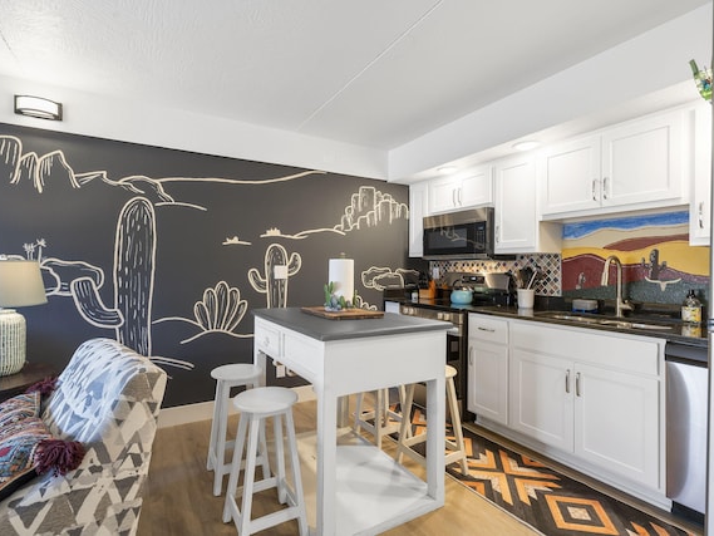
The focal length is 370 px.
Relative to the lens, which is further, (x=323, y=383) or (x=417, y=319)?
(x=417, y=319)

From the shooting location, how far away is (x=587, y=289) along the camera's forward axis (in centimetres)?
282

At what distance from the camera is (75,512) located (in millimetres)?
1094

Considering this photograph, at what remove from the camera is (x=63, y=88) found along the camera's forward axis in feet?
8.43

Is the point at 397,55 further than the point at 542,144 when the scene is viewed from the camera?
No

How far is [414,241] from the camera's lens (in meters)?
4.11

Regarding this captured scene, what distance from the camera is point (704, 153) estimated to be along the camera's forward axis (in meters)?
1.97

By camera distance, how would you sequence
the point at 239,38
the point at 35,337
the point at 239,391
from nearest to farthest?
1. the point at 239,38
2. the point at 35,337
3. the point at 239,391

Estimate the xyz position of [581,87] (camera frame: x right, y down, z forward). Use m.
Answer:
(1.36, -1.10, 2.29)

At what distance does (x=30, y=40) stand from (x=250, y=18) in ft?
4.27

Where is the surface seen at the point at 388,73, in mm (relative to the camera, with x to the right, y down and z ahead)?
(204, -1282, 2433)

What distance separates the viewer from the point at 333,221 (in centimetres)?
371

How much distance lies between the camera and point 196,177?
3.05 meters

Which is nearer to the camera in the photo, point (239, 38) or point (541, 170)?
point (239, 38)

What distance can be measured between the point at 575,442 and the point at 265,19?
9.70 feet

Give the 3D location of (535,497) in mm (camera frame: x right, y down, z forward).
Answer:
(971, 1255, 2049)

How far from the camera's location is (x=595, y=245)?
2778 millimetres

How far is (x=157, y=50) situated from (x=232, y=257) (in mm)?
1605

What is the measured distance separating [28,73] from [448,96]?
9.51 ft

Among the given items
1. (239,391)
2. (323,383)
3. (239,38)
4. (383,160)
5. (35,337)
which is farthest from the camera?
(383,160)

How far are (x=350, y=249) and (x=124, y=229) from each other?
2.02 meters

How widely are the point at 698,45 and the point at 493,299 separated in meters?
2.15

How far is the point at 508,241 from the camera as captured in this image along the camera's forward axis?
9.97 feet
